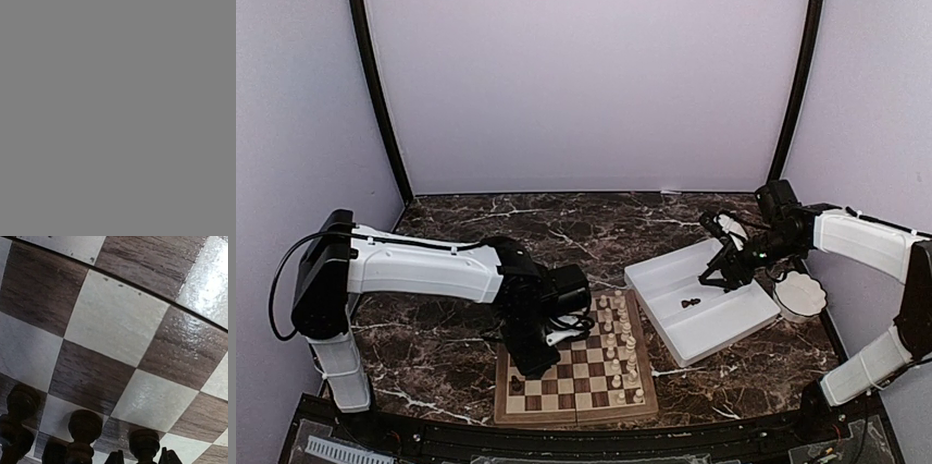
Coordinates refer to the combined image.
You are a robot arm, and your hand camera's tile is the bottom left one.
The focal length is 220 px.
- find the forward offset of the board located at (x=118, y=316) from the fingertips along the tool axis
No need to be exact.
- Around 1cm to go.
